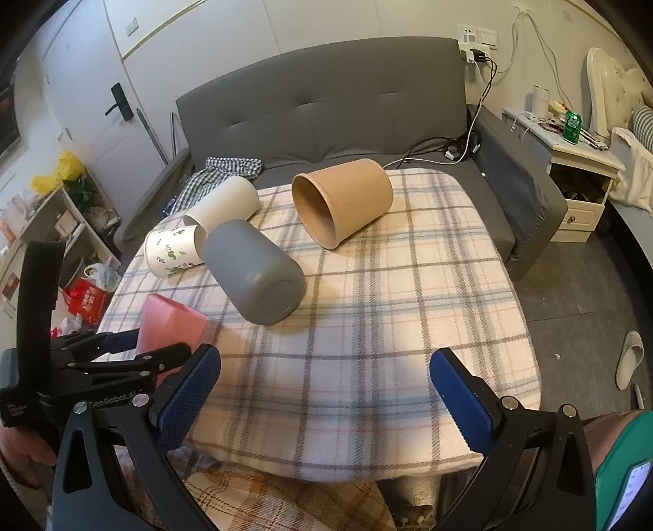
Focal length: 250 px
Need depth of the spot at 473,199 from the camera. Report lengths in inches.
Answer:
Depth: 23.4 inches.
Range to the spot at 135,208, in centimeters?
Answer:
75.7 centimeters or so.
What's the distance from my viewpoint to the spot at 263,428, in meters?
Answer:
Estimated at 0.172 meters.
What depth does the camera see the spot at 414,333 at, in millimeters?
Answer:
Maybe 202 millimeters.
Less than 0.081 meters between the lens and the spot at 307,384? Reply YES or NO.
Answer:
NO.
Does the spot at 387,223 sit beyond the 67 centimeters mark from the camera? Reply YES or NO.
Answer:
NO.
